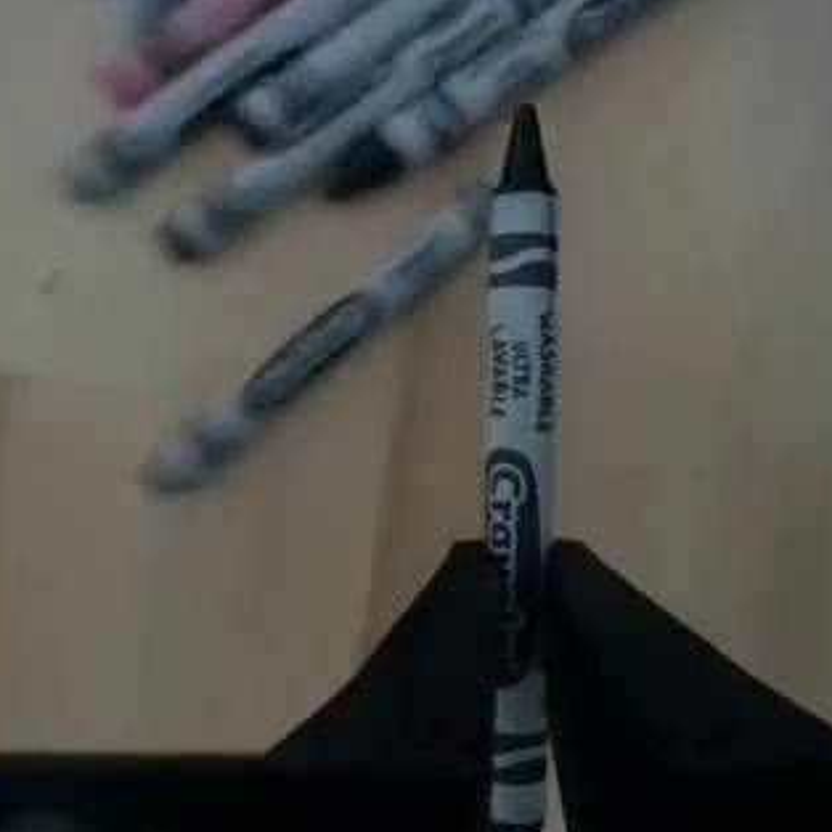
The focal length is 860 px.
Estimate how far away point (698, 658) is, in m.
0.07
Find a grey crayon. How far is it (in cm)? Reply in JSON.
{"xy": [218, 433], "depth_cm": 14.7}
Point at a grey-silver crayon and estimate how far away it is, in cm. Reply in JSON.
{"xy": [208, 221], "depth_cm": 14.3}
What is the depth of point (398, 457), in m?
0.15
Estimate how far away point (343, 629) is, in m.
0.15
